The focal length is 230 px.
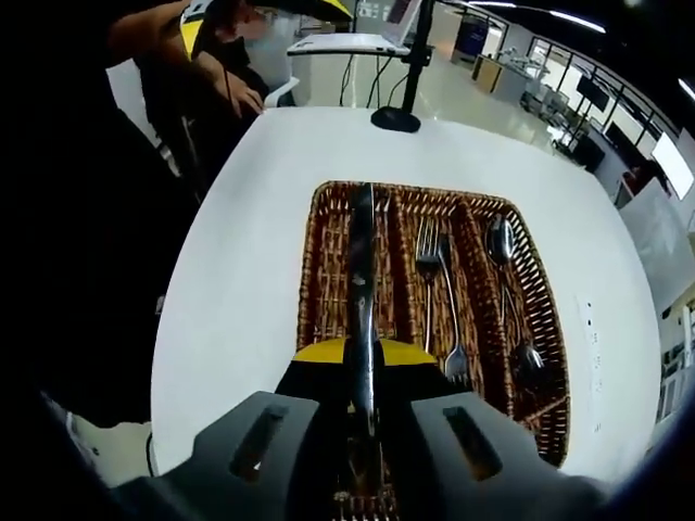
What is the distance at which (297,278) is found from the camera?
0.749 feet

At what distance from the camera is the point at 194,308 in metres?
0.192

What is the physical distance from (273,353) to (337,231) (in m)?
0.148

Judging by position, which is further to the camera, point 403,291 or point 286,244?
point 286,244

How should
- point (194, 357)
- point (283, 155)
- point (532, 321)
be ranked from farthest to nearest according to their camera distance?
1. point (283, 155)
2. point (532, 321)
3. point (194, 357)

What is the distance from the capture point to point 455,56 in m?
4.040

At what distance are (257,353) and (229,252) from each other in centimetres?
12.1

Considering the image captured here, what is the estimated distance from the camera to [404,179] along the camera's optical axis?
1.086 ft

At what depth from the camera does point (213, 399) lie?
0.460ft

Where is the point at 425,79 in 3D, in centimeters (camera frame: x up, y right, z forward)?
(286.4, 115.6, 320.7)

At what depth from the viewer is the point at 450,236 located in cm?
26.7

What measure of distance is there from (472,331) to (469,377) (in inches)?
1.89

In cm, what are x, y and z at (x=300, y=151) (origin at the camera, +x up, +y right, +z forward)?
(15.0, -9.8, 35.2)

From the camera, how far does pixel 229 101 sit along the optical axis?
1.225ft

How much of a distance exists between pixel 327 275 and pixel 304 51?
0.463m

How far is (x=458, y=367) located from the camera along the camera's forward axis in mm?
178

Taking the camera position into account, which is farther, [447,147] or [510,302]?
[447,147]

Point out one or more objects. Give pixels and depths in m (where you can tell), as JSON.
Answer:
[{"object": "laptop", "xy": [345, 43], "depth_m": 0.359}, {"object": "knife", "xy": [361, 270]}, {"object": "basket", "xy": [311, 270], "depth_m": 0.187}]
